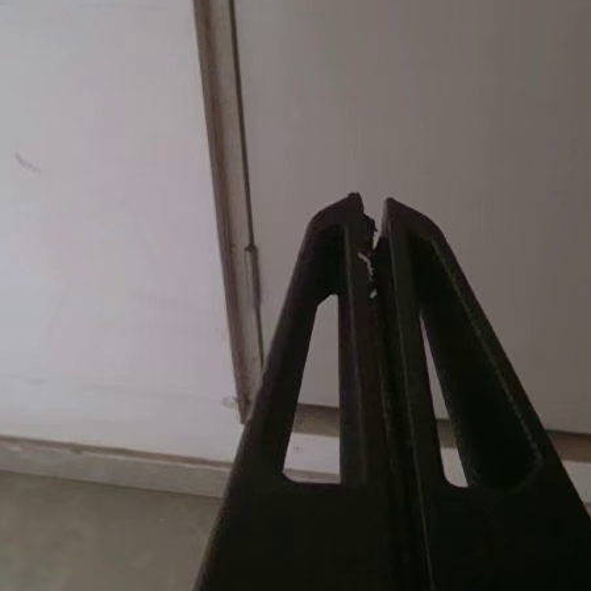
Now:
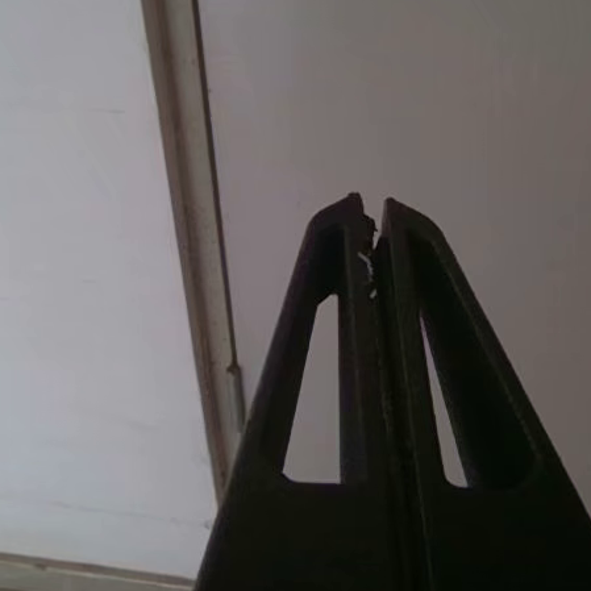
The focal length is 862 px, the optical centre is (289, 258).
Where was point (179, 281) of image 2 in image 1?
[206, 163]
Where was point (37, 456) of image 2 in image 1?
[78, 338]
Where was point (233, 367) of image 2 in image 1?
[250, 248]
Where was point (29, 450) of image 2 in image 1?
[72, 333]
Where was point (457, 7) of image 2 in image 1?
out of view
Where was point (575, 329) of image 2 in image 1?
[538, 204]
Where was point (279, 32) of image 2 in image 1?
out of view
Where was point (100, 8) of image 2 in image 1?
out of view
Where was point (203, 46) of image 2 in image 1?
out of view
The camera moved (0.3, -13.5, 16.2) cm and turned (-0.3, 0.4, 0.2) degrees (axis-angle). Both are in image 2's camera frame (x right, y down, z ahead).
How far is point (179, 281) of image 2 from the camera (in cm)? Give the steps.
Same point in image 1: (206, 163)
Lens distortion: small
Corrected for the turn = (206, 163) rotated by (0.3, -0.4, -0.2) degrees = (200, 159)
Parallax in y = 159 - 281 = -122 px
Pixels from centre = 159 - 258 = -99 px
Depth = (focal length * move down - pixels from centre * move ahead) / parallax = (862 * (-13.5) - (-99) * 16.2) / (-122) = (-11637 - (-1603.8)) / (-122) = -10033.2 / (-122) = 82.2 cm
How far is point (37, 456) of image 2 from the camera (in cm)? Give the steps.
Same point in image 1: (78, 338)
Lens distortion: small
Corrected for the turn = (78, 338) rotated by (0.3, -0.4, -0.2) degrees = (72, 334)
Parallax in y = 334 - 456 = -122 px
Pixels from centre = 334 - 258 = 76 px
Depth = (focal length * move down - pixels from centre * move ahead) / parallax = (862 * (-13.5) - 76 * 16.2) / (-122) = (-11637 - 1231.2) / (-122) = -12868.2 / (-122) = 105.5 cm
